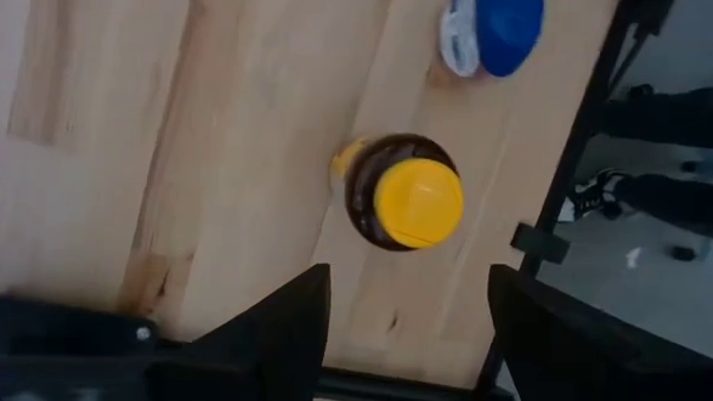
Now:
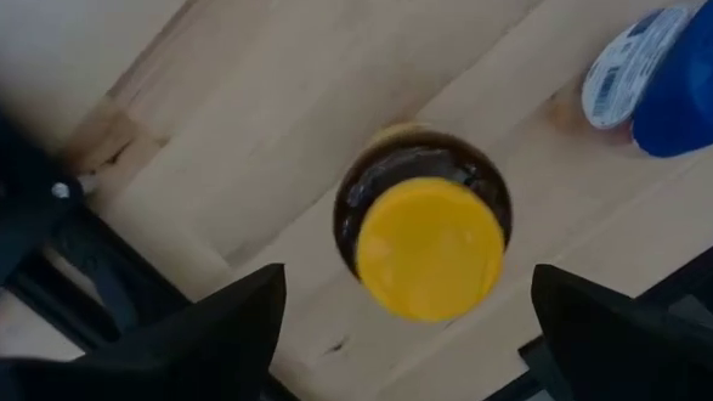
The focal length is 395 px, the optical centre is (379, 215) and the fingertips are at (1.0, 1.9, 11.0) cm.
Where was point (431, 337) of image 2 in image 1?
[450, 272]
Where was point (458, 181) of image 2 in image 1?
[409, 157]
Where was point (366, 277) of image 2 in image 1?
[396, 235]
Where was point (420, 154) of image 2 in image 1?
[378, 156]
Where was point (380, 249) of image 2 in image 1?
[395, 216]
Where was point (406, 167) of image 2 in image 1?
[376, 168]
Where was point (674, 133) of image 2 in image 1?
[506, 60]
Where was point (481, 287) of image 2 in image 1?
[459, 208]
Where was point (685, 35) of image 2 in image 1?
[479, 5]
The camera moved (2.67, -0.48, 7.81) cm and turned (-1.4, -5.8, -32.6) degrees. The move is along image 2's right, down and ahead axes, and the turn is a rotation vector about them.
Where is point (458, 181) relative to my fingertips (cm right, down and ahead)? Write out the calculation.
Match in image 1: (409, 157)
Lens distortion: small, but there's too little parallax to triangulate reliably
Estimated depth ≈ 14.1 cm
Right of the camera = (x - centre x) * depth / focal length = (458 - 379) * 14.1 / 395 = 2.8 cm
Down from the camera = (y - centre y) * depth / focal length = (181 - 215) * 14.1 / 395 = -1.2 cm
From the fingertips = (right, down, depth) - fingertips = (2.8, -1.2, 14.1) - (1.0, 1.9, 11.0) = (1.8, -3.1, 3.1) cm
Between the fingers? no
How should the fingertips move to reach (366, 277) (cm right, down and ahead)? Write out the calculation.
Match in image 1: (396, 235)
Lens distortion: small
Without the rotation = (396, 235) rotated by (1.4, 5.8, 32.6) degrees = (423, 243)
Shift in x = 423 - 366 = 57 px
Pixels from centre = 423 - 379 = 44 px
Depth = (focal length * move right - pixels from centre * move ahead) / shift = (395 * 2.67 - 44 * 7.81) / 57 = (1054.65 - 343.64) / 57 = 711.01 / 57 = 12.5 cm
Right of the camera = (x - centre x) * depth / focal length = (366 - 379) * 12.5 / 395 = -0.4 cm
Down from the camera = (y - centre y) * depth / focal length = (277 - 215) * 12.5 / 395 = 2.0 cm
From the fingertips = (right, down, depth) - fingertips = (-0.4, 2.0, 12.5) - (1.0, 1.9, 11.0) = (-1.4, 0.1, 1.5) cm
Between the fingers? maybe
